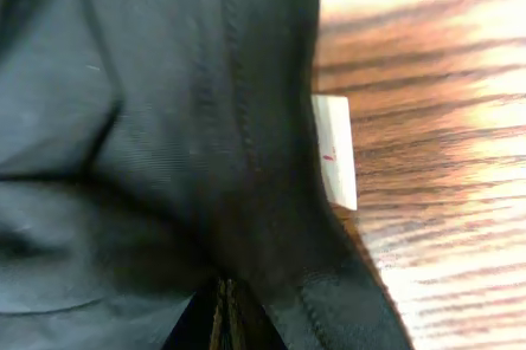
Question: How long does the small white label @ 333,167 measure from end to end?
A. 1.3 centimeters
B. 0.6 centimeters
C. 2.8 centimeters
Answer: C

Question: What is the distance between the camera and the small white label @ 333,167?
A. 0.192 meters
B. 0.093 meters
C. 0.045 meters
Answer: B

